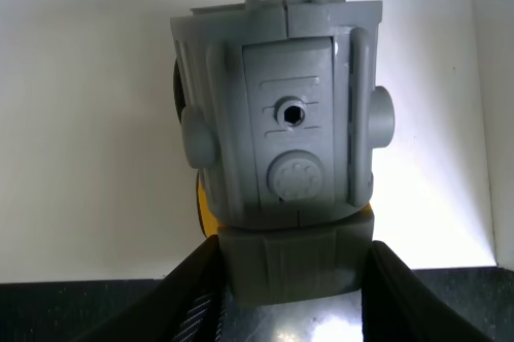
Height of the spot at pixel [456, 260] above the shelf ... 0 mm
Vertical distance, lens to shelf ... 147 mm
